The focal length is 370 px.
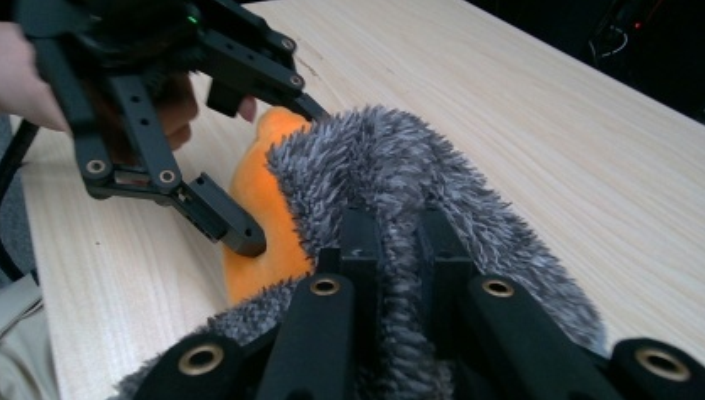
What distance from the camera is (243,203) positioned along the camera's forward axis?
0.151 metres

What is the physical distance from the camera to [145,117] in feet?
0.467

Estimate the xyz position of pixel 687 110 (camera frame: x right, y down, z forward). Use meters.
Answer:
(1.266, -0.338, 1.380)

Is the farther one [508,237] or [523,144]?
[523,144]

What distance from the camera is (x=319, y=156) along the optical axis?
12.6 cm

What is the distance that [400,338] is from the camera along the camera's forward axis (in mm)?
78

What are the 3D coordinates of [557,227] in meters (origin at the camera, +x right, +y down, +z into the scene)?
(0.157, 0.021, 0.281)

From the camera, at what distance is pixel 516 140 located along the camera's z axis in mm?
350

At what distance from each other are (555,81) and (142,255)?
1.532ft

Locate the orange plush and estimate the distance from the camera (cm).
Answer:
(265, 218), 13.5 cm

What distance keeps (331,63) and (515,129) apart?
21.1 cm

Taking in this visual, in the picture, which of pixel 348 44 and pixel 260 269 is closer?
pixel 260 269

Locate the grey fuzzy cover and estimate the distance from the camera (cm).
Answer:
(400,167), 11.2 cm

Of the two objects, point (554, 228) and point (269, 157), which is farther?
point (554, 228)

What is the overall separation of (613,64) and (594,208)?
1726 millimetres

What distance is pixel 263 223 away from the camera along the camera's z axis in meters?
0.135

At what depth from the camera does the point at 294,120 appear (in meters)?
0.176

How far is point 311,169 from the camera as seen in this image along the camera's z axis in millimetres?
122

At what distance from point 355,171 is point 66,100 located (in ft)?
0.355
